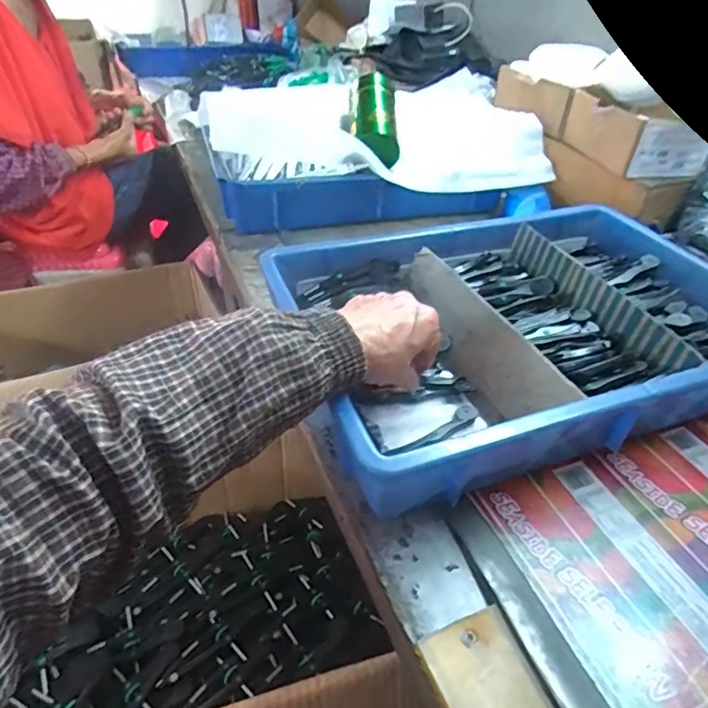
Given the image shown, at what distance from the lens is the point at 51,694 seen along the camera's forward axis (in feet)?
1.51

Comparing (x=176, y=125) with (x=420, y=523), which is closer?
(x=420, y=523)

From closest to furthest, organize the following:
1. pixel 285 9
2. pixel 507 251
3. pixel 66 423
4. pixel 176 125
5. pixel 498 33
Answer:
pixel 66 423 < pixel 507 251 < pixel 498 33 < pixel 176 125 < pixel 285 9

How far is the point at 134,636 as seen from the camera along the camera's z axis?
50.7 cm

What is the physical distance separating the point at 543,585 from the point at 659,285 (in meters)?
0.38

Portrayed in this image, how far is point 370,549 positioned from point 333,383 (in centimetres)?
12.0

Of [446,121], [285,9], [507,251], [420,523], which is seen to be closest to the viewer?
[420,523]

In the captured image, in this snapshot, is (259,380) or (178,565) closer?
(259,380)

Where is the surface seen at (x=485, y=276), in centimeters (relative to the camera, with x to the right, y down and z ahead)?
(14.3, -8.4, 55.7)

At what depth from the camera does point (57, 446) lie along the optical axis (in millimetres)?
238

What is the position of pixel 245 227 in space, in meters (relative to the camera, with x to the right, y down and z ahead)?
(-0.150, -0.175, 0.711)

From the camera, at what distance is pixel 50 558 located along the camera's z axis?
0.753 ft

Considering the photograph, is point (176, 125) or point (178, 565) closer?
point (178, 565)

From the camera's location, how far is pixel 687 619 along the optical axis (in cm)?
32.1

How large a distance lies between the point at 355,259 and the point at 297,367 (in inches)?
10.19

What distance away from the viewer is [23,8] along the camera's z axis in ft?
3.07

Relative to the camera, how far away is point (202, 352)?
29.2cm

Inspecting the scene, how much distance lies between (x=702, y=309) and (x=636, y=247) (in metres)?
0.11

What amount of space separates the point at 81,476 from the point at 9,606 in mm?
57

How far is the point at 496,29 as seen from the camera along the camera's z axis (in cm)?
100.1

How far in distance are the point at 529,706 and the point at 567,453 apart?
0.18 m

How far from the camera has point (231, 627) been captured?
51.1 centimetres

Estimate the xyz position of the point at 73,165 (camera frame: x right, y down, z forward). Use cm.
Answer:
(-53.7, -36.1, 98.4)
